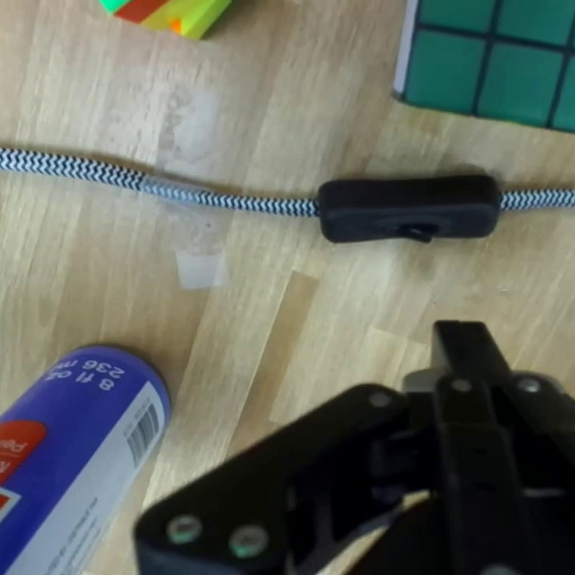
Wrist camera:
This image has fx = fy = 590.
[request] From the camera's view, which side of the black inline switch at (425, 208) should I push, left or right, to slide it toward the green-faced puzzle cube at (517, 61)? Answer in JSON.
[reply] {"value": "left"}
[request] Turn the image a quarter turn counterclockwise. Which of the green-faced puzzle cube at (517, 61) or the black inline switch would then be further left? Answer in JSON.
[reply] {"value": "the green-faced puzzle cube"}
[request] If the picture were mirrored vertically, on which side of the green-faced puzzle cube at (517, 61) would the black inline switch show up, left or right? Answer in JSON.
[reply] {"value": "left"}
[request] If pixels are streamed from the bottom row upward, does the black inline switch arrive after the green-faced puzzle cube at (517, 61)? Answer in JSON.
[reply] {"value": "no"}
